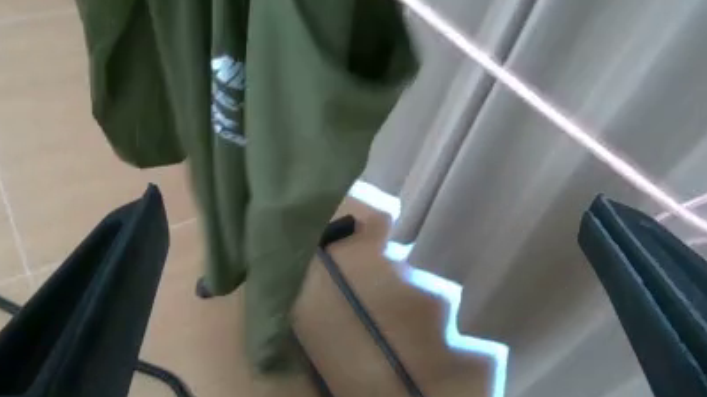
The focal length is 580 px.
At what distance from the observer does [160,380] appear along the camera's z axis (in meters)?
1.033

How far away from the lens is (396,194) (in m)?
1.270

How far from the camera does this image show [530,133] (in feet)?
2.951

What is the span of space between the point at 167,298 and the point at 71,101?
0.564 m

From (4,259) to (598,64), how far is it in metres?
1.100

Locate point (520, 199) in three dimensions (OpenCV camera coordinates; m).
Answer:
(0.275, 0.003, 0.971)

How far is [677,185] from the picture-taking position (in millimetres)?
749

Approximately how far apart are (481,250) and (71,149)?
91.5cm

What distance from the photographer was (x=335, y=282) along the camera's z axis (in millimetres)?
1197

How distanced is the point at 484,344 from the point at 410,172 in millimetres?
382

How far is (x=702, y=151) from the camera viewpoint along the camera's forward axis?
2.324ft

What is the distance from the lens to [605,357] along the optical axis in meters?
0.941

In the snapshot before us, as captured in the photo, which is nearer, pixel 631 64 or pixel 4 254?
pixel 631 64

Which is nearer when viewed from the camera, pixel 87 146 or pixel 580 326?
pixel 580 326

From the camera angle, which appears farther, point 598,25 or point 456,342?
point 456,342

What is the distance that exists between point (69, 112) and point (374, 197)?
0.736m

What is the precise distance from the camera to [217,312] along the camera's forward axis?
3.695ft

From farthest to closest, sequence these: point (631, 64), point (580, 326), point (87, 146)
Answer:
point (87, 146) → point (580, 326) → point (631, 64)

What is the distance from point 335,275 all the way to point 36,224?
2.057ft

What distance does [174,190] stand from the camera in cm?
128.0

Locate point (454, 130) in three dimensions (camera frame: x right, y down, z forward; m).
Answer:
(0.175, -0.117, 1.025)

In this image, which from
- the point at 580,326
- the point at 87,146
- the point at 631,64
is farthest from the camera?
the point at 87,146

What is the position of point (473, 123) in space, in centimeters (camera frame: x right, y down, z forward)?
(19.2, -11.9, 94.6)
